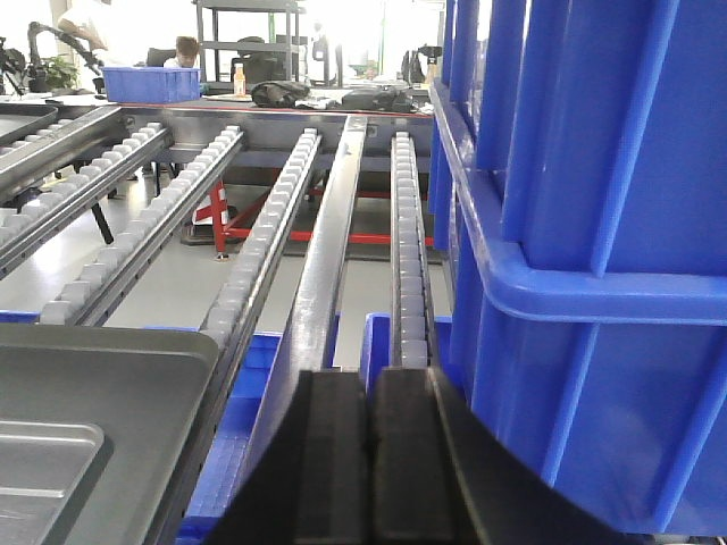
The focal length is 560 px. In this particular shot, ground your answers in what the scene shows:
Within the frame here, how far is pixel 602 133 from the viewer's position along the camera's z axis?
0.210m

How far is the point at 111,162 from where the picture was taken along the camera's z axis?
86.8 cm

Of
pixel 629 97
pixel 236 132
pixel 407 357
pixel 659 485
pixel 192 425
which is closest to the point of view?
pixel 629 97

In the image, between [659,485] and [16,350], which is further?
[16,350]

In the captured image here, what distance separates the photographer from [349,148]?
101.7cm

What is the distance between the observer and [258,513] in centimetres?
7.3

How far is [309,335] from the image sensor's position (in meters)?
0.476

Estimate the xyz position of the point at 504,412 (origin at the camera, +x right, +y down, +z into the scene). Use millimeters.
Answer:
(73, 82, 292)

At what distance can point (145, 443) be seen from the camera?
35.1 centimetres

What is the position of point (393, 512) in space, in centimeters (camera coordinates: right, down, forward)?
(0.4, 3.4, 7.5)

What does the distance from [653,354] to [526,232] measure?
81 mm

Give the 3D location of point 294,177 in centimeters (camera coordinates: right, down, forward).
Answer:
(-10.4, -11.9, 86.6)

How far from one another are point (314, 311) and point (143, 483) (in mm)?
211

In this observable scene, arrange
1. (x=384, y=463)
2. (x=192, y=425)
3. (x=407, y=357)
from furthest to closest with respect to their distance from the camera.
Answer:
1. (x=407, y=357)
2. (x=192, y=425)
3. (x=384, y=463)

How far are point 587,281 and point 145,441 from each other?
276 millimetres

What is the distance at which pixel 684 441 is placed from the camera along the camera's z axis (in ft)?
0.882

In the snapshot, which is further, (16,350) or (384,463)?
(16,350)

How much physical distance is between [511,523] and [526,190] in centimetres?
18.6

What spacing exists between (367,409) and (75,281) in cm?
55.4

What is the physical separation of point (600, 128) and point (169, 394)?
326mm

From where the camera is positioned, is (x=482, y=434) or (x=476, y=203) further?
(x=476, y=203)

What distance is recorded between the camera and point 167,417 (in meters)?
0.377

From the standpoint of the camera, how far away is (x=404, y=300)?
53.9cm
